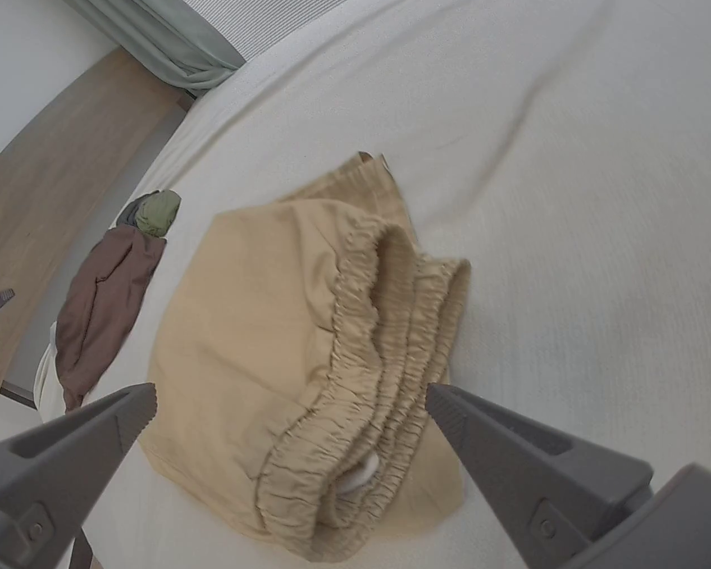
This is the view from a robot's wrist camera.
Q: What distance separates pixel (461, 415) from the camera?
a) 0.012 meters
b) 0.023 meters
c) 0.080 meters
d) 0.042 meters
A: c
Q: distance from camera to pixel (381, 180)?
a) 0.339 meters
b) 0.137 meters
c) 0.216 meters
d) 0.534 meters
A: c
Q: Could you estimate how far pixel (209, 39) is from the camera?
a) 0.474 meters
b) 0.845 meters
A: b
Q: For pixel (328, 224) and pixel (377, 237), how much farther from the camera is the first?
a) 0.023 meters
b) 0.098 meters
c) 0.048 meters
A: c
